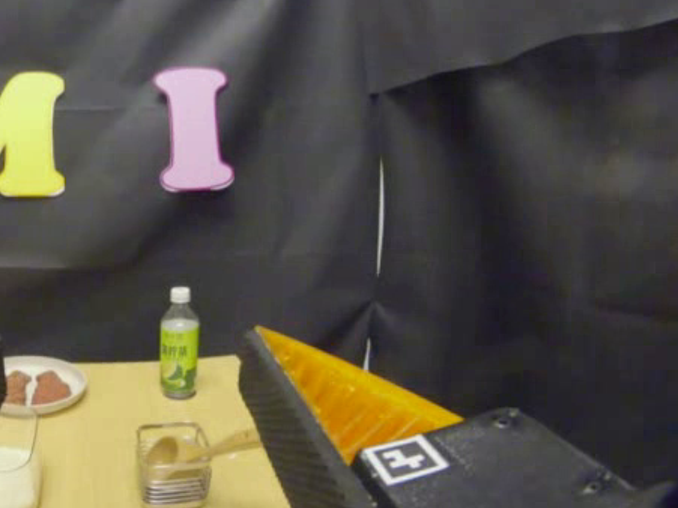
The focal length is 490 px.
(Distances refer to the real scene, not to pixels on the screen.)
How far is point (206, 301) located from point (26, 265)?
40.8 cm

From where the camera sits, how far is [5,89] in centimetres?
75.7

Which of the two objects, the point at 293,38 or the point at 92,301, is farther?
the point at 293,38

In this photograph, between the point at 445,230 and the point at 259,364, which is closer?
the point at 259,364

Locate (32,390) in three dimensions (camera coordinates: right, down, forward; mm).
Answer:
(-453, 277, 647)

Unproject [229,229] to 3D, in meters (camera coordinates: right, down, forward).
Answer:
(-0.245, -0.063, 1.063)

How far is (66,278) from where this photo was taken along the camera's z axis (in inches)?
35.53

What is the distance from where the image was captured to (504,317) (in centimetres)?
91.9

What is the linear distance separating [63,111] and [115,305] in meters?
0.496

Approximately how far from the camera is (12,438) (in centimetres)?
52.3

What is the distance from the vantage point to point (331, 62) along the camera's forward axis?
109.7 centimetres

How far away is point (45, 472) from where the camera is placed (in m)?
0.474

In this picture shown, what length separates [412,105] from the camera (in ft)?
3.422

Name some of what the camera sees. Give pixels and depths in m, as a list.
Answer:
- plate (42, 387): 0.665 m
- green bottle (179, 344): 0.718 m
- chopstick holder (175, 469): 0.450 m

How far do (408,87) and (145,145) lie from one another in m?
0.609

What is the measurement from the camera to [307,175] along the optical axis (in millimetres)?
1115

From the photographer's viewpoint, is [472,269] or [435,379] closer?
[472,269]

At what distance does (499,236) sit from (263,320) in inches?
22.40
